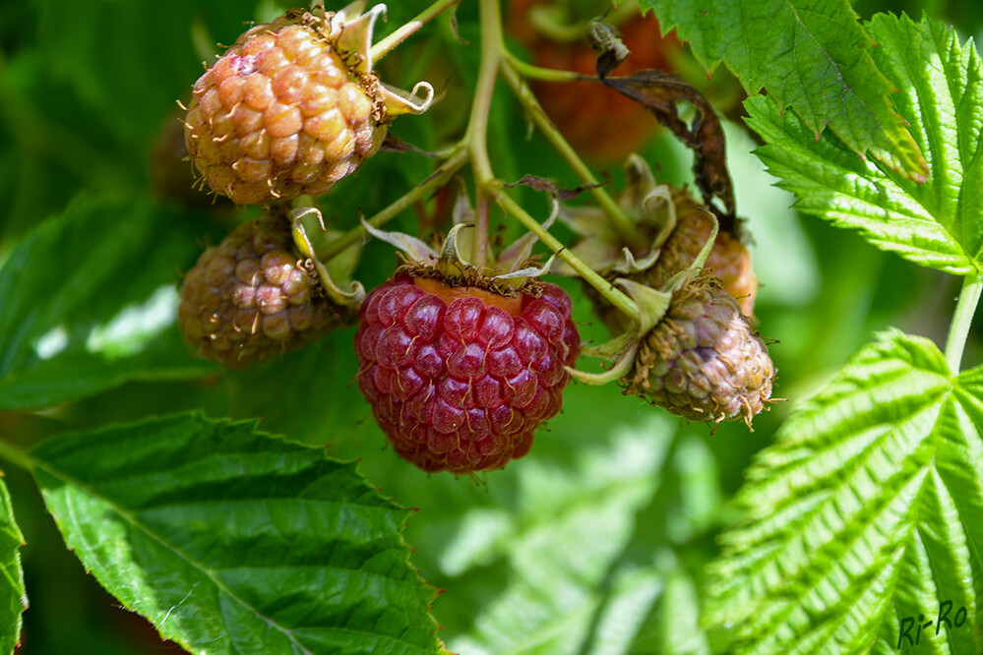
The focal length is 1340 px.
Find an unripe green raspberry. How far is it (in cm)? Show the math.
Location: (283, 114)
Endpoints: (195, 165), (370, 75)
Size in the image = √((370 - 195)² + (165 - 75)²) = 197 px
Real size ≈ 1.6 cm
Distance = focal length · real size / size in the image = 1340 · 1.6 / 197 = 10.9 cm
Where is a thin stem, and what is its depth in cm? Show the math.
Location: (573, 159)
Endpoints: (502, 67), (640, 246)
Size in the image = √((640 - 502)² + (246 - 67)²) = 226 px
Real size ≈ 2.2 cm
Distance = focal length · real size / size in the image = 1340 · 2.2 / 226 = 13.0 cm
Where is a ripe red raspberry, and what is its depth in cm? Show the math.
Location: (463, 369)
Endpoints: (359, 373), (574, 361)
Size in the image = √((574 - 359)² + (373 - 361)²) = 215 px
Real size ≈ 1.8 cm
Distance = focal length · real size / size in the image = 1340 · 1.8 / 215 = 11.2 cm
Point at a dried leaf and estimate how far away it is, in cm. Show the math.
Location: (691, 136)
Endpoints: (598, 61), (734, 212)
Size in the image = √((734 - 598)² + (212 - 61)²) = 203 px
Real size ≈ 1.9 cm
Distance = focal length · real size / size in the image = 1340 · 1.9 / 203 = 12.5 cm
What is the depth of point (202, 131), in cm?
11.1
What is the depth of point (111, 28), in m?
0.172
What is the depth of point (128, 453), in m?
0.133
